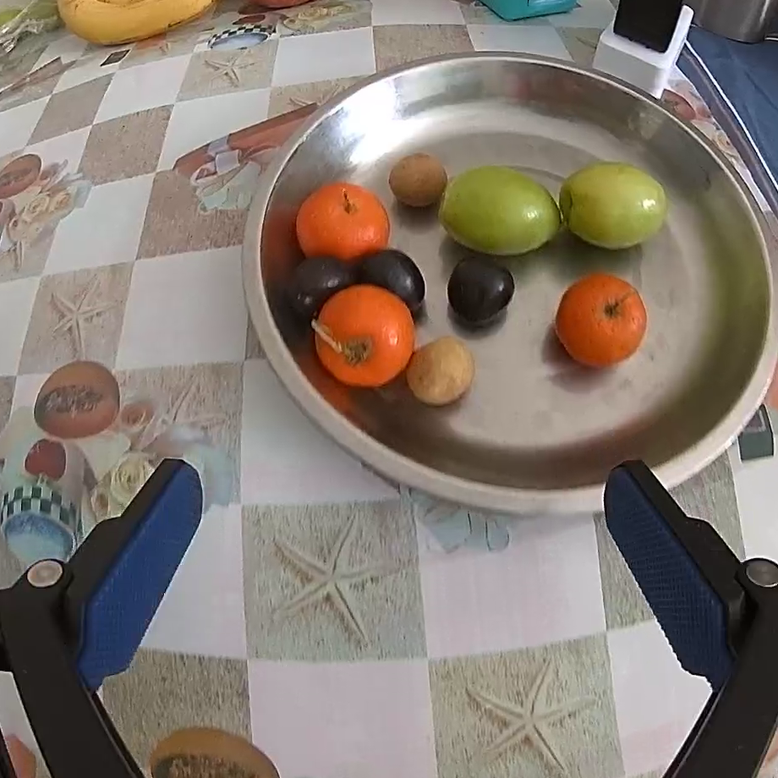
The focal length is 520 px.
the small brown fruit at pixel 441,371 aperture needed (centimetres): 2.6
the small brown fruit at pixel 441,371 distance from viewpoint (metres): 0.187
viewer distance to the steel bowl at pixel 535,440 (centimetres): 19.2
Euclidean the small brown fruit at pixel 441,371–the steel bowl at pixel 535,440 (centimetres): 4.6
